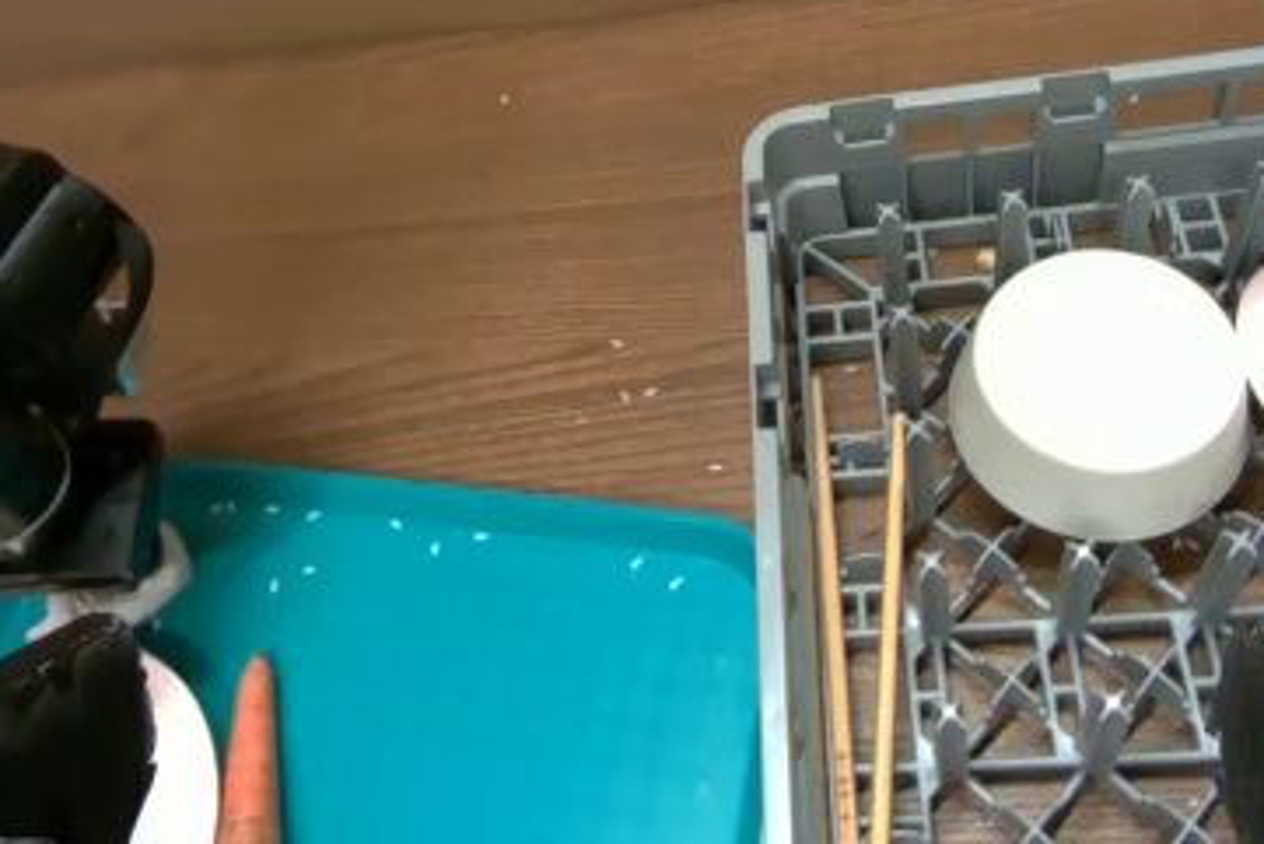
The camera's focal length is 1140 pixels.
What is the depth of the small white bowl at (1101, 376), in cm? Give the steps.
True size ≈ 10.8 cm
Edge pixels: (950, 395), (1244, 395)
Size in the image = 1244 - 950 = 294 px
Depth = focal length · true size / size in the image = 1140 · 10.8 / 294 = 41.9 cm
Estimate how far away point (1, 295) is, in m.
0.38
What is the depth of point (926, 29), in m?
0.68
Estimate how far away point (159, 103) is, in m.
0.80
